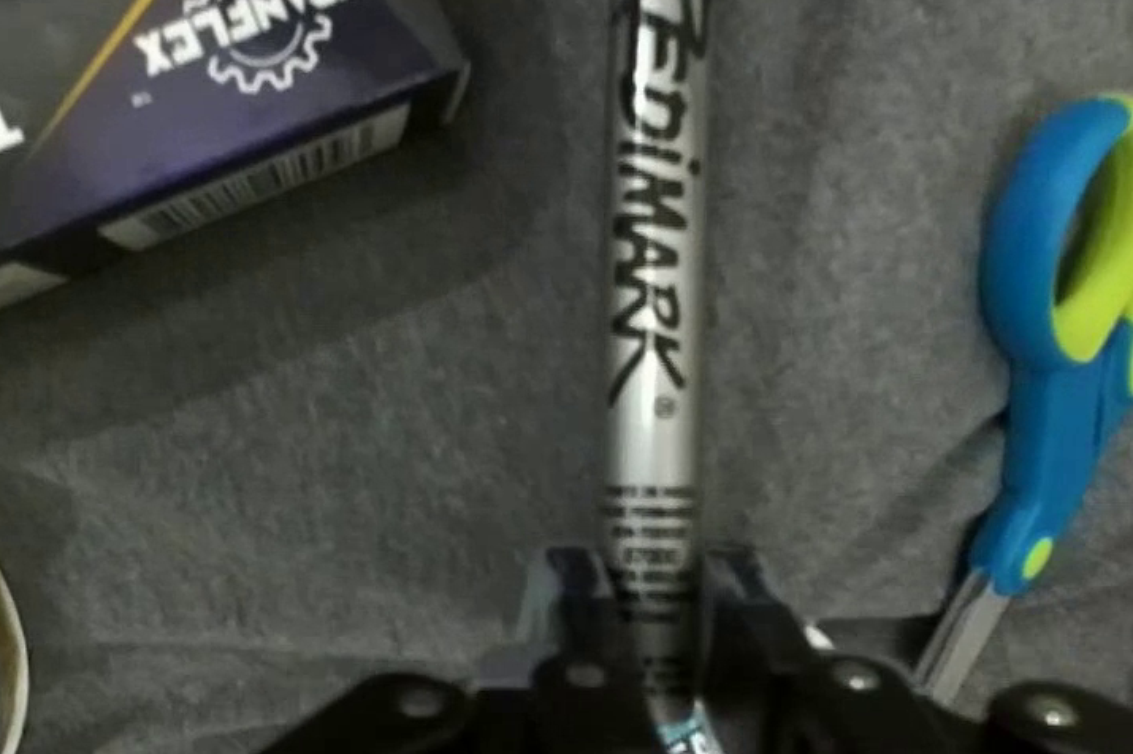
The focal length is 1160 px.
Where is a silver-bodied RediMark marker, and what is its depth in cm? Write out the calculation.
Pixel: (652, 574)
Opposite edges: (605, 310), (702, 312)
Size in the image = sqrt((702 - 605)**2 + (312 - 310)**2) = 97 px
Physical size ~ 1.4 cm
Depth = focal length * physical size / size in the image = 1160 * 1.4 / 97 = 16.7 cm
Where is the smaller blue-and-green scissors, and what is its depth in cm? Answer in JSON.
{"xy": [1089, 304], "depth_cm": 24.4}
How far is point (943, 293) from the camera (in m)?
0.249
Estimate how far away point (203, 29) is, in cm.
17.2
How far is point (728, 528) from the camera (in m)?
0.254
